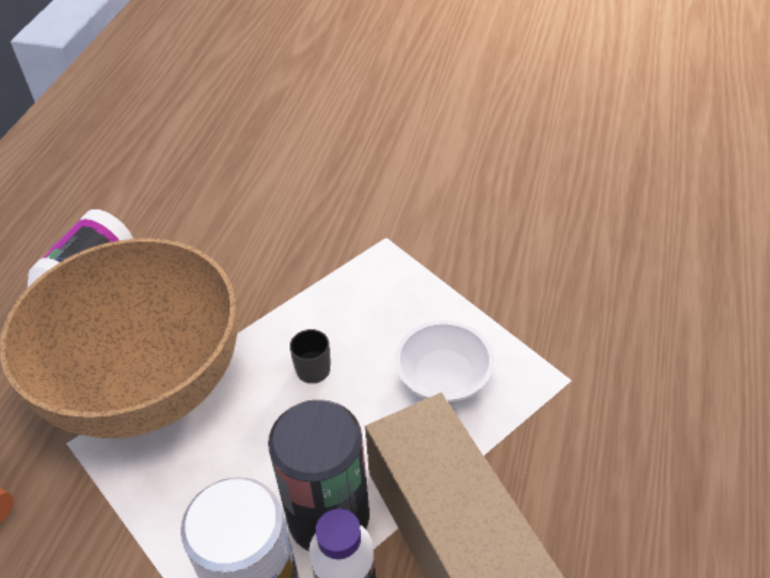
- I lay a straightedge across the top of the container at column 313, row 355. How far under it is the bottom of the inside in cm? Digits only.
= 2.9
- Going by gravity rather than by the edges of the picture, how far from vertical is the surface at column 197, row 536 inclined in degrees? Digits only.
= 90
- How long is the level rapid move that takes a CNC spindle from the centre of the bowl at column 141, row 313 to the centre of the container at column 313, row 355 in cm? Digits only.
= 15.5
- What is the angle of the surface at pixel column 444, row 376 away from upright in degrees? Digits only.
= 90
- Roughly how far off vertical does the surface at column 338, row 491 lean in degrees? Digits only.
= 0
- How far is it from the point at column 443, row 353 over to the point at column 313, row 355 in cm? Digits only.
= 12.0
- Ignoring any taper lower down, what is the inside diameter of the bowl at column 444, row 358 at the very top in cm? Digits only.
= 7.9
